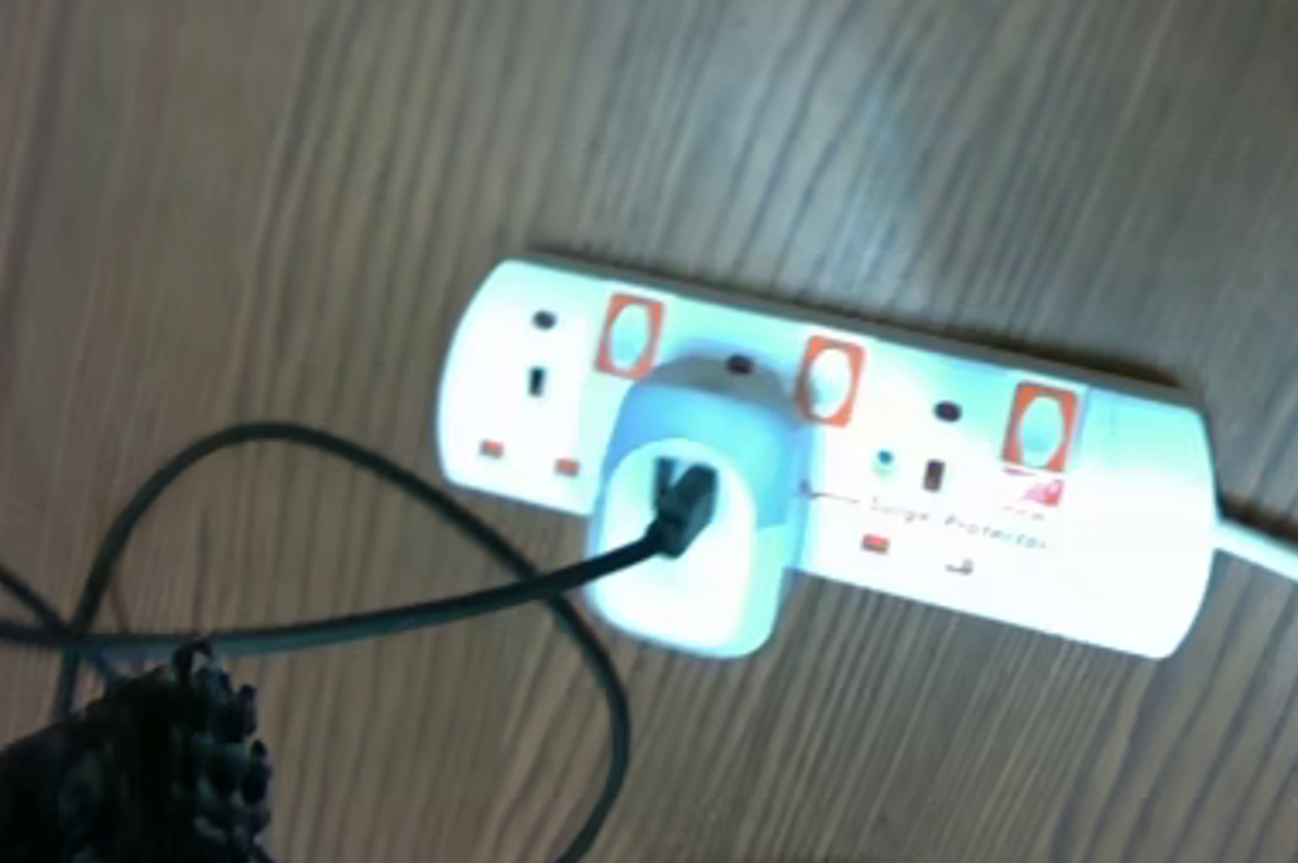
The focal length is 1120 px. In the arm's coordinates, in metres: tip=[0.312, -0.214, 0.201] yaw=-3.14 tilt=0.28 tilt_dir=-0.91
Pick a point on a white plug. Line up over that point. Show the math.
White plug: pixel (707, 419)
Spot straight below the gripper: (953, 283)
Error right in the picture ~ -0.053 m
Error up in the picture ~ -0.024 m
Picture right, in the arm's axes = (cos(yaw), sin(yaw)) = (cos(-3.14), sin(-3.14)) = (-1.000, -0.002)
Picture up, in the arm's axes = (-sin(yaw), cos(yaw)) = (0.002, -1.000)
Move = error right * picture right + error up * picture up = -0.053 * (-1.000, -0.002) + (-0.024) * (0.002, -1.000) = (0.053, 0.024) m
Target = tip + move = (0.312, -0.214) + (0.053, 0.024) = (0.365, -0.190) m
Distance to move = sqrt(0.053**2 + 0.024**2) = 0.058 m
Lined up before moving (within 0.02 m)? 0.058 >= 0.02, so no
